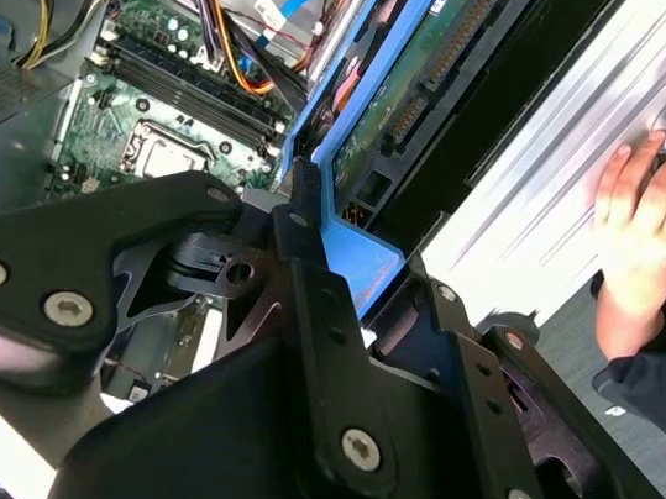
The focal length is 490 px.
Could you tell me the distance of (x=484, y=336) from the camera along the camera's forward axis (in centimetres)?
12.6

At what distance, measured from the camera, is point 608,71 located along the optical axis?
0.411 metres

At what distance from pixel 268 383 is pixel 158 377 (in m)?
0.353

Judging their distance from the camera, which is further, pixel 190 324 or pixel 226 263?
pixel 190 324

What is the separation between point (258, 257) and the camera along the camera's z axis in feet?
0.360

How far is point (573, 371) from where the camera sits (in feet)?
5.771

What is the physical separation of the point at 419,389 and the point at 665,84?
17.74 inches

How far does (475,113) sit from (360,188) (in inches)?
1.46

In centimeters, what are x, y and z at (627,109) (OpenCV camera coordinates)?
(25.3, -12.1, 42.9)

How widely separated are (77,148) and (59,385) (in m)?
0.405

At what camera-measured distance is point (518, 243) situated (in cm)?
49.8

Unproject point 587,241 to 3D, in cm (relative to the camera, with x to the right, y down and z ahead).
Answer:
(25.4, -0.8, 49.9)

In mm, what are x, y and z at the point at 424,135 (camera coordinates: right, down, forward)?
(25, -31, 135)

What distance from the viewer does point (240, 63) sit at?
341 mm

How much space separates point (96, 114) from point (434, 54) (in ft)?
1.162

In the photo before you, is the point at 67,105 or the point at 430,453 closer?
the point at 430,453

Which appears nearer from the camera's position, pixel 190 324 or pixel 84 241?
pixel 84 241

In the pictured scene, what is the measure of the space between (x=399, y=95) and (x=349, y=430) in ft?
0.313

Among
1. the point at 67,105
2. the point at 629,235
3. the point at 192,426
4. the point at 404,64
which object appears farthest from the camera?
the point at 629,235

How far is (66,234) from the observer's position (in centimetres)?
7.8

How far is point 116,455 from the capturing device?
0.184 ft

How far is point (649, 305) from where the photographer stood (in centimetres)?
50.8

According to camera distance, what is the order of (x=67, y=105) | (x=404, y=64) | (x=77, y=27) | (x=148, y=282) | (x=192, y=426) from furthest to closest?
(x=67, y=105) > (x=77, y=27) > (x=404, y=64) > (x=148, y=282) > (x=192, y=426)
